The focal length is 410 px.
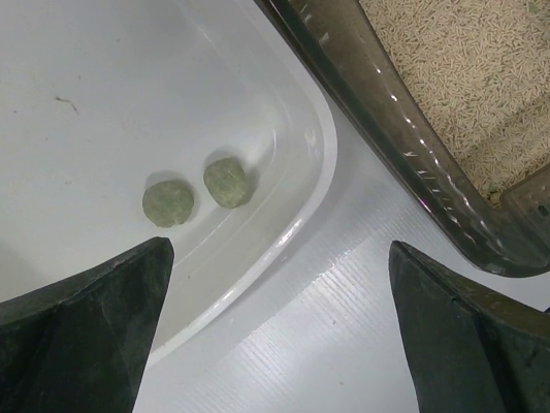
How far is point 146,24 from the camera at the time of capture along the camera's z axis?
0.293m

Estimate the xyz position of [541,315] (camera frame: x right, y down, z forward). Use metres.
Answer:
(0.053, 0.022, 0.078)

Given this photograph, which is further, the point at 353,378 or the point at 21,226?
the point at 353,378

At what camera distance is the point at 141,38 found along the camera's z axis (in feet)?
0.967

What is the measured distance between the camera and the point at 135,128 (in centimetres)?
30.7

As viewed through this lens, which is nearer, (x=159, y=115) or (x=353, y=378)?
(x=159, y=115)

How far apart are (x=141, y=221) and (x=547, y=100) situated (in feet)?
1.100

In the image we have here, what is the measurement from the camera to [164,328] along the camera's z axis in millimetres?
287

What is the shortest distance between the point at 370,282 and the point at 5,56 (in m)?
0.327

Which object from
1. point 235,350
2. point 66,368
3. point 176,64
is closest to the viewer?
point 66,368

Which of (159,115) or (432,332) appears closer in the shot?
(432,332)

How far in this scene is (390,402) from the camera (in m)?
0.366

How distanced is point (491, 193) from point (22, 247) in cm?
37.8

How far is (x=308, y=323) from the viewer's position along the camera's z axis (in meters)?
0.347

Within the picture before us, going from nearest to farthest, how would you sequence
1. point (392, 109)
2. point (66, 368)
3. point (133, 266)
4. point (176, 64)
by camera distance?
point (66, 368), point (133, 266), point (392, 109), point (176, 64)

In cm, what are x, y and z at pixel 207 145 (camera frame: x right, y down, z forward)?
(-5.1, -4.7, 31.2)

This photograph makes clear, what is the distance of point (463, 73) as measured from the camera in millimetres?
298

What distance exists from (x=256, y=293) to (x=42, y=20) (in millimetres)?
258

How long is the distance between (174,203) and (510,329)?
0.868 ft

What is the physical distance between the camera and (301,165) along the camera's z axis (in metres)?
0.309

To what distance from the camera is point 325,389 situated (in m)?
0.360

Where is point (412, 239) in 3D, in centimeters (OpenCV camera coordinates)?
(11.7, 2.8, 33.8)

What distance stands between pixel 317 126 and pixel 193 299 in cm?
15.0
